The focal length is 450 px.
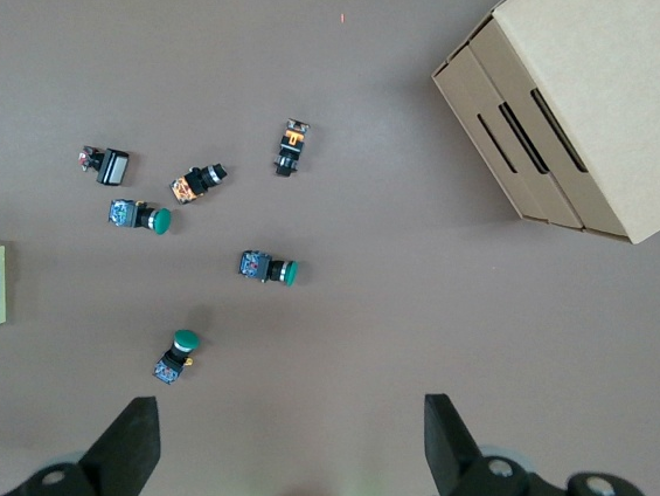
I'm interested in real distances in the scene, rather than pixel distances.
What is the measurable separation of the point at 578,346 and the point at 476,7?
51.4 centimetres

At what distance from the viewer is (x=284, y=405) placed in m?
0.706

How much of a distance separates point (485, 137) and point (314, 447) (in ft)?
1.727

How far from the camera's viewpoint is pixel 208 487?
2.396ft

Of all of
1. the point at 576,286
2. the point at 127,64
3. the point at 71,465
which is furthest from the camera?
the point at 576,286

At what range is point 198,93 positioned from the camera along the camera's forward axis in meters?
0.632

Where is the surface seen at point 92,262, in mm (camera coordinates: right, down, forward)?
(-358, 22, 673)

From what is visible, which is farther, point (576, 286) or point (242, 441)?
point (242, 441)

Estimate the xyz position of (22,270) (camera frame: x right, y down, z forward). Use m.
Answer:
(-0.469, 0.035, 0.676)

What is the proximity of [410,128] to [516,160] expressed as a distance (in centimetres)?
16.2

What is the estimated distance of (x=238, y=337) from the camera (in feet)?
2.261

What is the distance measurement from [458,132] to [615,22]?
26.9 centimetres

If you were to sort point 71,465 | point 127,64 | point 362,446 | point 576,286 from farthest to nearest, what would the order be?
point 362,446 → point 576,286 → point 127,64 → point 71,465

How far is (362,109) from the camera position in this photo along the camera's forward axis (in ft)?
2.080

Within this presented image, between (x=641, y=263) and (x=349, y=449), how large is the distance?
0.520 metres

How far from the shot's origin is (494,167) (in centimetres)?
63.2

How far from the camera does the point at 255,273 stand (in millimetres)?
643

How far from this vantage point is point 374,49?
62.1 centimetres

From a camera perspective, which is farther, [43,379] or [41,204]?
[43,379]

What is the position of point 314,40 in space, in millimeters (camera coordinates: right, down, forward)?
(-21, -288, 619)

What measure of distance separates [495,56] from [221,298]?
19.06 inches

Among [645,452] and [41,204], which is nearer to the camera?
[41,204]

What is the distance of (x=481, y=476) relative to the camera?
10.3 centimetres
